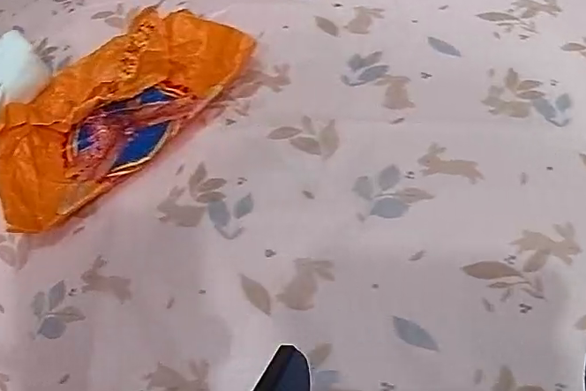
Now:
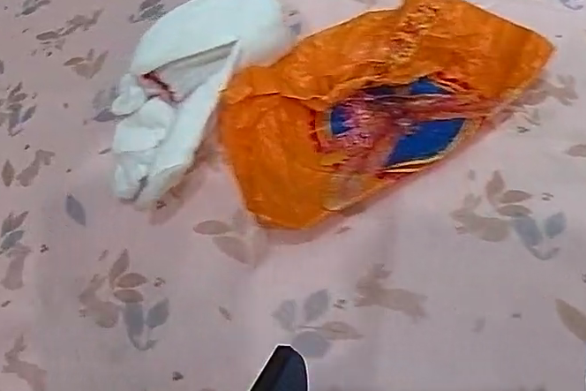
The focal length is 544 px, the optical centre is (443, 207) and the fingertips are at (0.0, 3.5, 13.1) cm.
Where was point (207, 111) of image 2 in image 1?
out of view
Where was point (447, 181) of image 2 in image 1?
[159, 177]
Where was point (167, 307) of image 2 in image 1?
out of view
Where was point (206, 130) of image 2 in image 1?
out of view
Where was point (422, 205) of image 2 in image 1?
[136, 201]
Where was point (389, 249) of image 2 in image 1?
[108, 242]
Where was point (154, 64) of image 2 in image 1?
out of view
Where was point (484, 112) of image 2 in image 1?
[187, 112]
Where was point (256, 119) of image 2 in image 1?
[12, 147]
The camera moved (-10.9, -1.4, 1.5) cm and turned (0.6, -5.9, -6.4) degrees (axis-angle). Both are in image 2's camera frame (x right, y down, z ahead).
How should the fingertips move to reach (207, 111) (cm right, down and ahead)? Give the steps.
Match in image 1: out of view, so can't triangulate
Estimated depth: about 20.6 cm
Right of the camera: about -9.7 cm
Down from the camera: about -3.9 cm
From the fingertips = (right, down, depth) - fingertips = (-9.7, -3.9, 20.6) - (0.0, 3.5, 13.1) = (-9.7, -7.4, 7.5) cm
If I closed now, would that point be between the fingertips? no
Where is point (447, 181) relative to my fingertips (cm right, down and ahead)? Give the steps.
Match in image 1: (159, 177)
Lens distortion: too large to triangulate
Estimated depth: about 23.0 cm
Right of the camera = (x - centre x) * depth / focal length = (447 - 443) * 23.0 / 544 = 0.2 cm
Down from the camera = (y - centre y) * depth / focal length = (181 - 207) * 23.0 / 544 = -1.1 cm
From the fingertips = (right, down, depth) - fingertips = (0.2, -1.1, 23.0) - (0.0, 3.5, 13.1) = (0.2, -4.6, 9.9) cm
If I closed now, would that point be between the fingertips? no
